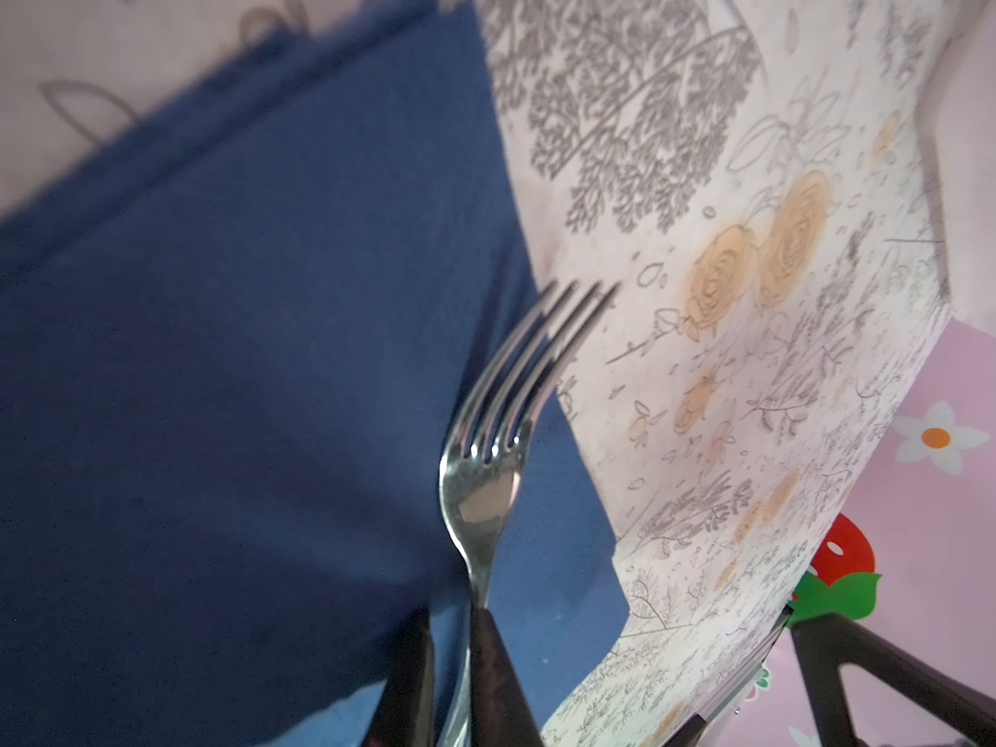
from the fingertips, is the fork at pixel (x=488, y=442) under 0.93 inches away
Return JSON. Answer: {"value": false}
